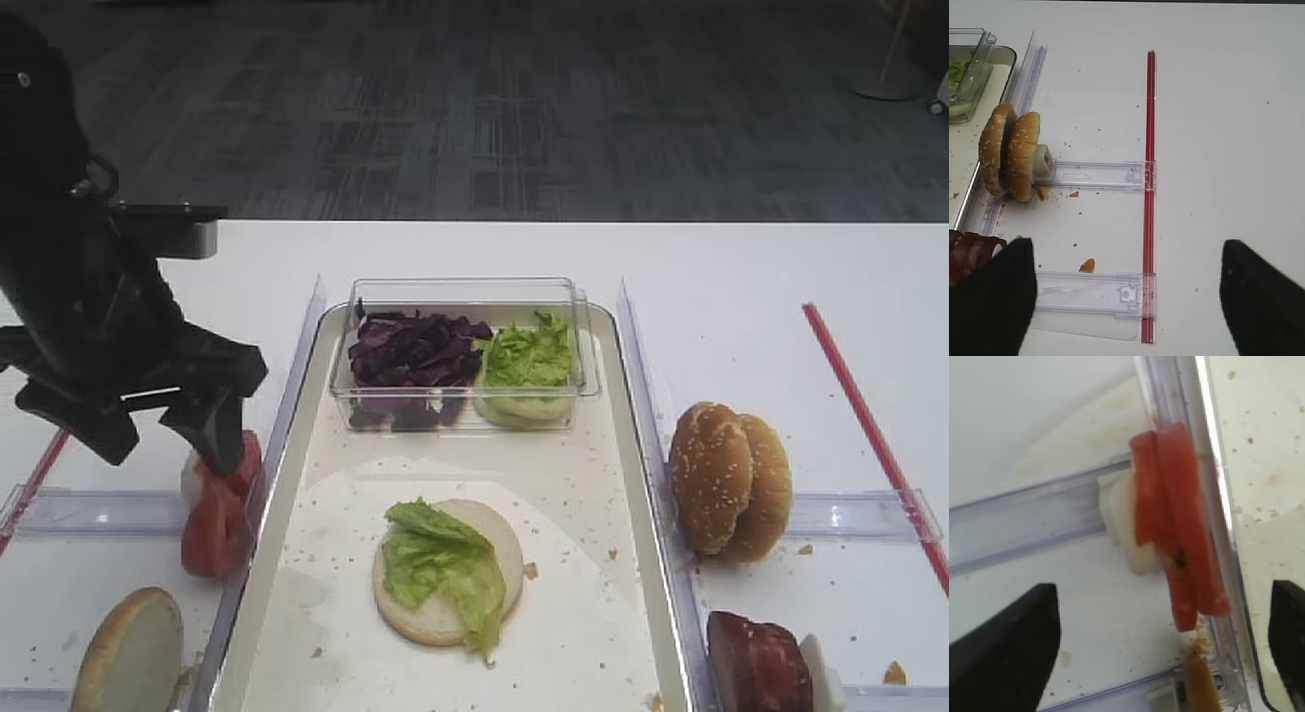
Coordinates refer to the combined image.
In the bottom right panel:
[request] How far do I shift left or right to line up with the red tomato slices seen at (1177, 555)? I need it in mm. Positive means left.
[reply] -5
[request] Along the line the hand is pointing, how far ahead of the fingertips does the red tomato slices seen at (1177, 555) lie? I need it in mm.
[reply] 32
